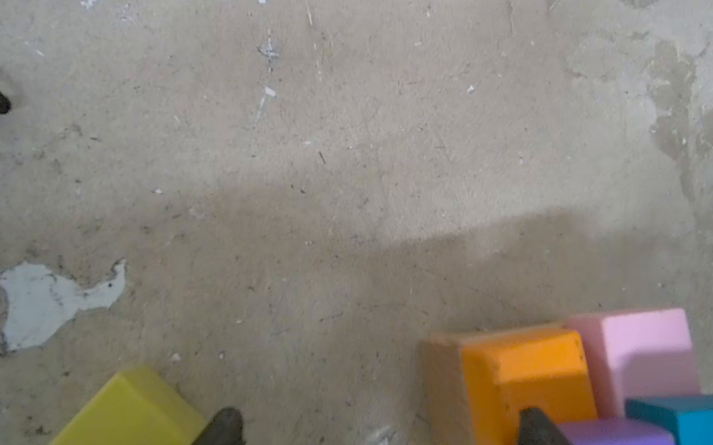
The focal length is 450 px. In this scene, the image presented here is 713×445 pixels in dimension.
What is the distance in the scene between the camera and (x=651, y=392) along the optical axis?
0.12m

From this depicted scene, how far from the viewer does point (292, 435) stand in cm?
13.8

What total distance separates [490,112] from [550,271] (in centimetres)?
6.2

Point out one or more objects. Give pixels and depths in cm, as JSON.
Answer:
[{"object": "orange block", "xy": [525, 375], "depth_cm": 10.9}]

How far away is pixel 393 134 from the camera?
0.534ft

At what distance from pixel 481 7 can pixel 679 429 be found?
155 millimetres

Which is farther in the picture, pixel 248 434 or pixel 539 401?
pixel 248 434

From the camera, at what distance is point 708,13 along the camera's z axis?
21.9 cm

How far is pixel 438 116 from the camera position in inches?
6.64

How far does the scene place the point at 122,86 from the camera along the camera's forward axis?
14.4 cm

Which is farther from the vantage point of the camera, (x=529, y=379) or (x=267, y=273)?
(x=267, y=273)

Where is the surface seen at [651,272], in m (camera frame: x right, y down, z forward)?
(0.119, 0.019, 0.178)

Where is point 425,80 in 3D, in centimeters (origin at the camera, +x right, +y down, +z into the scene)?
(2.7, -5.2, 17.0)

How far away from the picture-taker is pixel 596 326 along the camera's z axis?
0.12 metres

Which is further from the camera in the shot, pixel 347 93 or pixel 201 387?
pixel 347 93

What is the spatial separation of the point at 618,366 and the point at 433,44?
12.3cm

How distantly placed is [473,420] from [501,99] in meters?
0.12

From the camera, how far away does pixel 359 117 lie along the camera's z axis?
0.527 feet
